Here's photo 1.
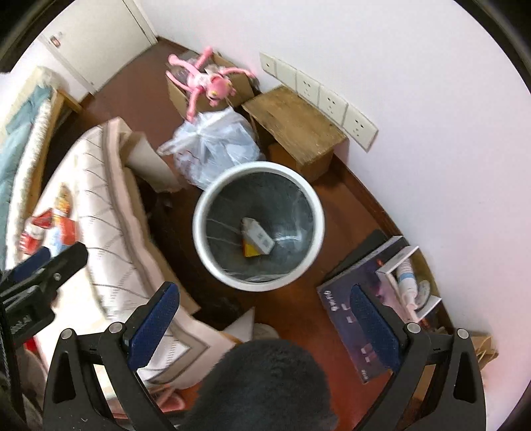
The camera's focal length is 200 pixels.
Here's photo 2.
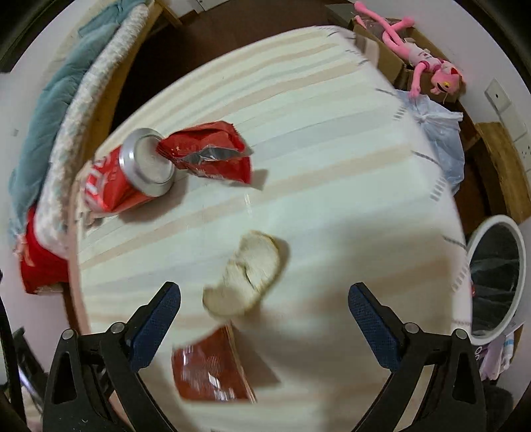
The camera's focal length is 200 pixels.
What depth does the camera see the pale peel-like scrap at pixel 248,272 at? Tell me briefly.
That's 14.3 cm.
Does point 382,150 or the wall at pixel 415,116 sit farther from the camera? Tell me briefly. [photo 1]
Point 382,150 is further.
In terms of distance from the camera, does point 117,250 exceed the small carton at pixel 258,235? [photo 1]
no
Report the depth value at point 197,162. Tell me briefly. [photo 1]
I'd say 63.9 cm.
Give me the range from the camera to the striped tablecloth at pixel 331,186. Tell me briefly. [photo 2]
Approximately 13.4 cm.
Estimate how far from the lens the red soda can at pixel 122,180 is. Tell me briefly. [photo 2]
The camera is 13.3 cm from the red soda can at pixel 122,180.
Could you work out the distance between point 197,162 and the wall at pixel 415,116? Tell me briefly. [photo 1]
Estimated: 62.7 cm.
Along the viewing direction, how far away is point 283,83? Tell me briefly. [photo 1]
52.9 cm, roughly.
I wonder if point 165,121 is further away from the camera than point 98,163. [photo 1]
yes
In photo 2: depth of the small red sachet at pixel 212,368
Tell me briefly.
The depth is 11.9 cm.
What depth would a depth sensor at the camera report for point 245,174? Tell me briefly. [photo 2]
About 13.7 cm from the camera.
